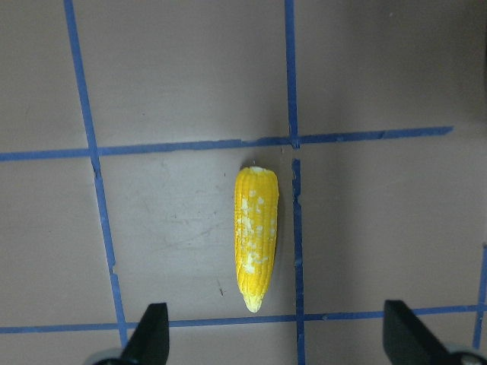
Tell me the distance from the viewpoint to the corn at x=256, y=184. 0.376 m
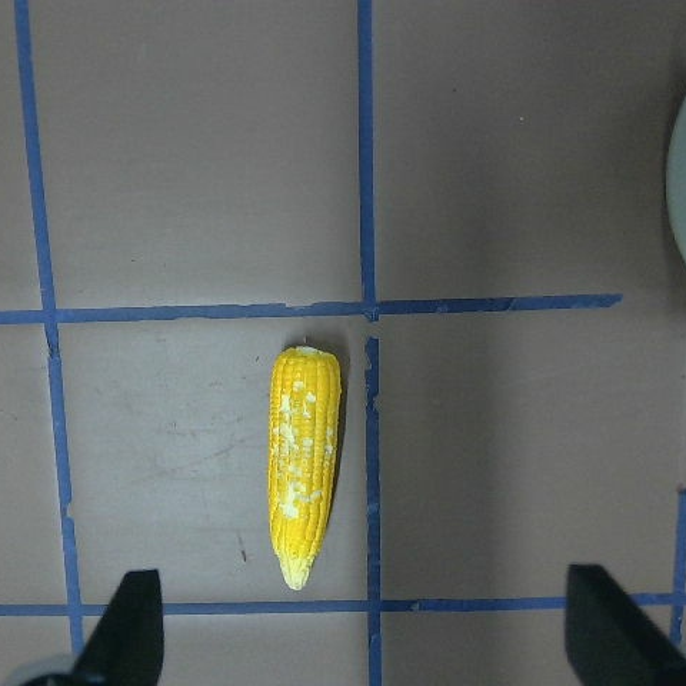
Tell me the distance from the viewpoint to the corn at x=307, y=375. 0.449 m
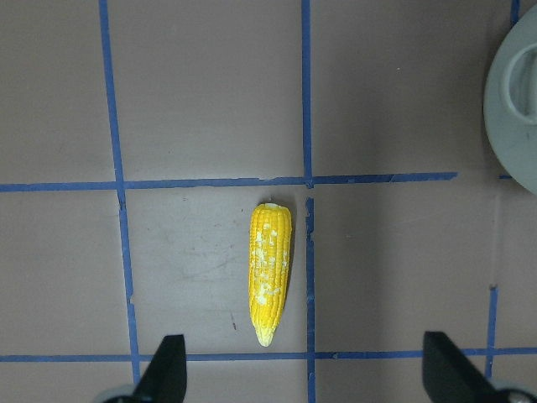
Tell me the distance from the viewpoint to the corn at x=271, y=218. 0.448 m
